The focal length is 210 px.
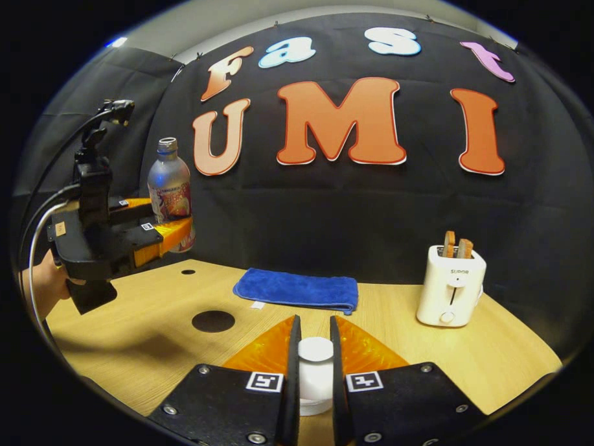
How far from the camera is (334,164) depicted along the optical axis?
52.5 cm

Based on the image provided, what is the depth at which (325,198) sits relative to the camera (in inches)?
21.85

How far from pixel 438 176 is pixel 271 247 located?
545mm

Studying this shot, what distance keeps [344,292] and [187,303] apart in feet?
1.328

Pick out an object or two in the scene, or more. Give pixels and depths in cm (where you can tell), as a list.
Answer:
- dark round coaster (213, 321): 36.7 cm
- bottle (170, 190)
- white toaster (451, 284): 27.2 cm
- white teacup lid (315, 369)
- wooden table (499, 359)
- folded blue cloth (298, 290): 51.4 cm

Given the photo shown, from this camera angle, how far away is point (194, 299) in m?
0.459

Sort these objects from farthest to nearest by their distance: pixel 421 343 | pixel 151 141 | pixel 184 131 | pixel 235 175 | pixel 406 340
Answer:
pixel 151 141 → pixel 184 131 → pixel 235 175 → pixel 406 340 → pixel 421 343

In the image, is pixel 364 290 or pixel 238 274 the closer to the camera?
pixel 364 290

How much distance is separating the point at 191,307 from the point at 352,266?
17.95 inches

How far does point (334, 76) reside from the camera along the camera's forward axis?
0.465m

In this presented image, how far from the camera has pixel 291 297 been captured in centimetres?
48.2

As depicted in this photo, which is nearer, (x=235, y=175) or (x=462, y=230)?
(x=462, y=230)

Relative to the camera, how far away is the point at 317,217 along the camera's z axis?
57.5cm

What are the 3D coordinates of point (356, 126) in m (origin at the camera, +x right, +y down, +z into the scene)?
(0.152, -0.293, 0.474)

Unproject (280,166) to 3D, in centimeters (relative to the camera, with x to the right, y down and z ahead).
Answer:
(-4.9, -18.8, 58.3)

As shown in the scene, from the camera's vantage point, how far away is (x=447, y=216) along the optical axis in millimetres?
433

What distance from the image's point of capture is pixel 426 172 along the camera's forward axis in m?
0.433

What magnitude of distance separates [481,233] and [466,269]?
0.255m
